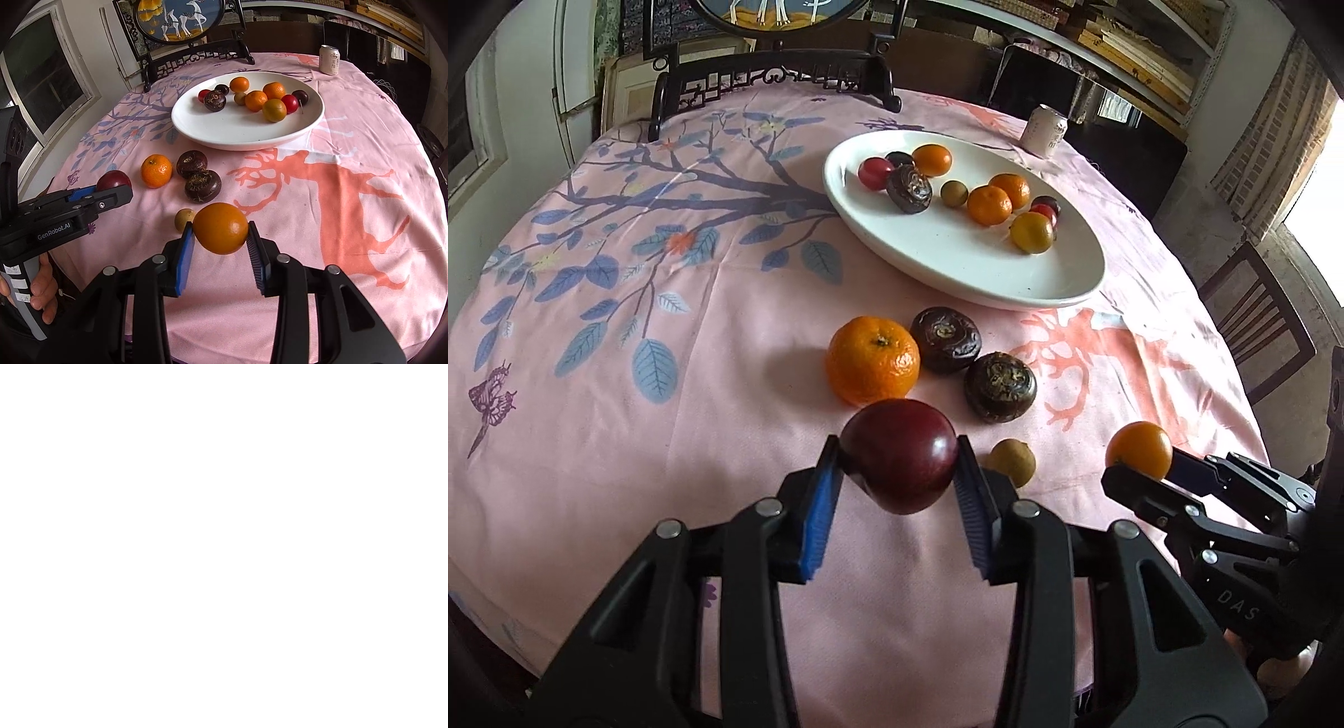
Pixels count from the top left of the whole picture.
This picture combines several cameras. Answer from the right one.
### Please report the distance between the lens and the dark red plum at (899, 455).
0.100 meters

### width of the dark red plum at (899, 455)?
0.039 meters

